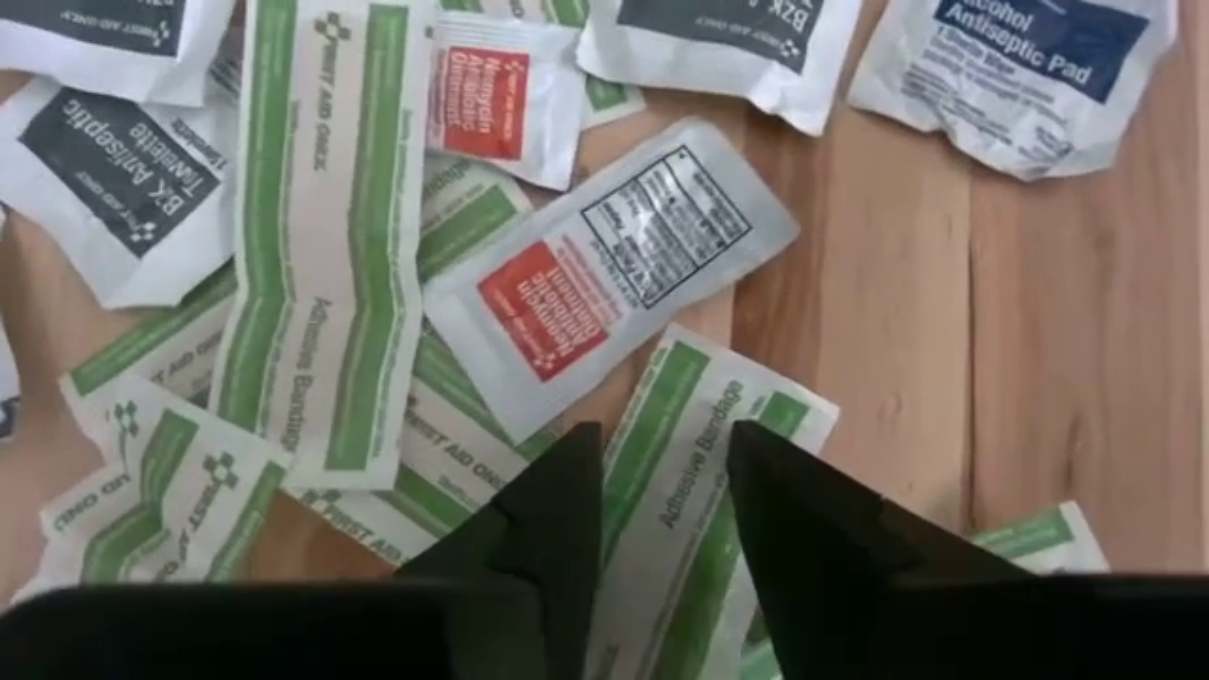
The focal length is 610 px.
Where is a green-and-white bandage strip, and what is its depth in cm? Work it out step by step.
Position in the image: (186, 333)
Endpoints: (140, 322), (188, 399)
Size in pixels = sqrt((188 - 140)^2 + (399 - 322)^2) = 91 px
Physical size: about 1.4 cm
Depth = focal length * physical size / size in pixels = 610 * 1.4 / 91 = 9.4 cm
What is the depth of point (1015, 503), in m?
0.10
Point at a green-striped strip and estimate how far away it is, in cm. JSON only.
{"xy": [648, 437], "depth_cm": 9.5}
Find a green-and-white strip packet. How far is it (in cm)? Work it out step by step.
Position in the image: (316, 356)
Endpoints: (236, 231), (417, 249)
Size in pixels = sqrt((417 - 236)^2 + (249 - 231)^2) = 182 px
Physical size: about 2.7 cm
Depth = focal length * physical size / size in pixels = 610 * 2.7 / 182 = 9.0 cm
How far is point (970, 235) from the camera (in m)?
0.10
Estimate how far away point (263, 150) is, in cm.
9.1
